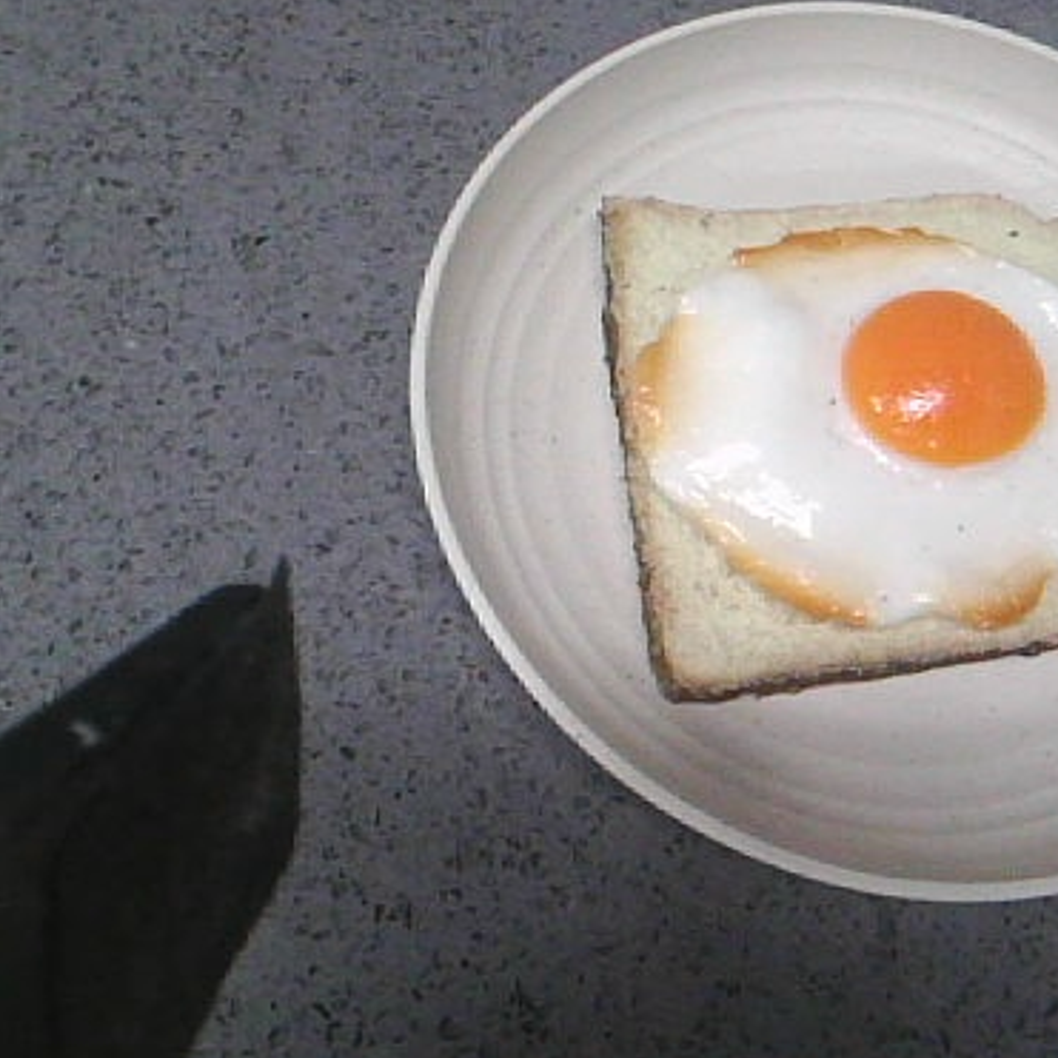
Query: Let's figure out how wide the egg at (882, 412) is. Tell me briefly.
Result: Close to 9 centimeters.
